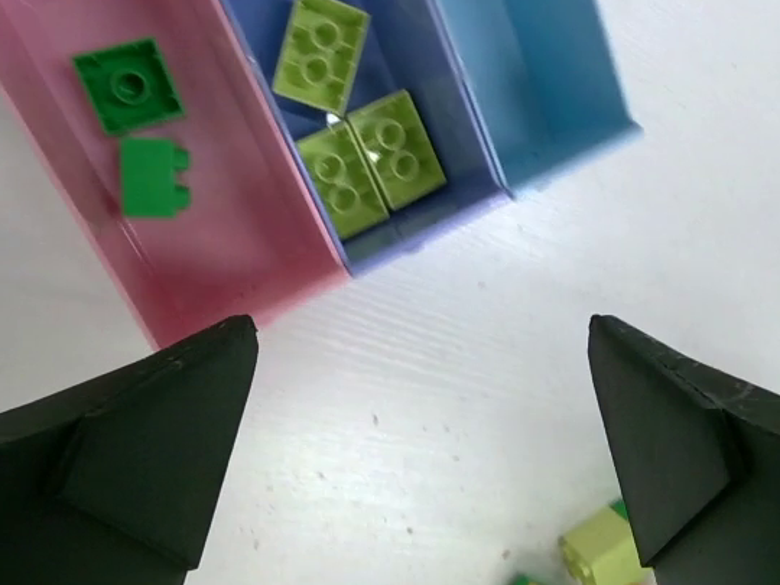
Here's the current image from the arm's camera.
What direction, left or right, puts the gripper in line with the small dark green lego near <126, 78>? left
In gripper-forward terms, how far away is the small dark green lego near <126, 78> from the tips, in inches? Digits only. 4.7
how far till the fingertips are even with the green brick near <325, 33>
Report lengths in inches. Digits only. 6.2
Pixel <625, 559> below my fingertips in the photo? yes
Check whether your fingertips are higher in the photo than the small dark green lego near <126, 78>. no
